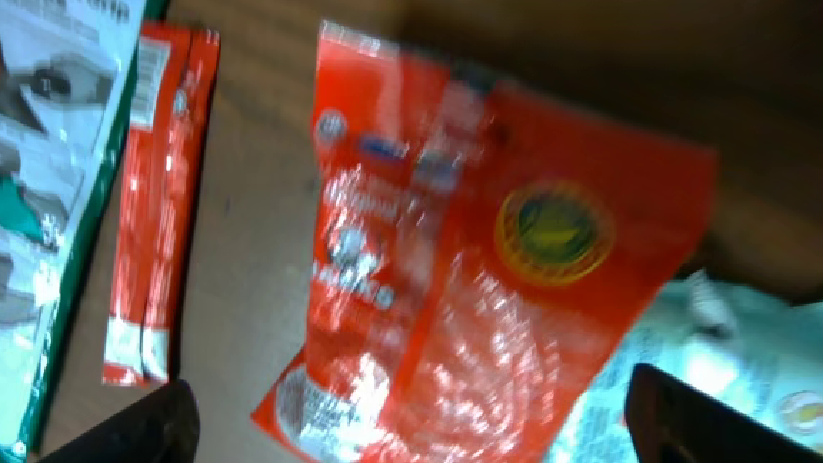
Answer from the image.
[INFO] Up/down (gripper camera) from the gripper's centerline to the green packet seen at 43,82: up
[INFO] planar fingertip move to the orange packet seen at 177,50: left 8.7 cm, then up 6.5 cm
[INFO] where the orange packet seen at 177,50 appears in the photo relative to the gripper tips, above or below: above
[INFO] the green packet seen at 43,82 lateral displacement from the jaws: left 14.6 cm
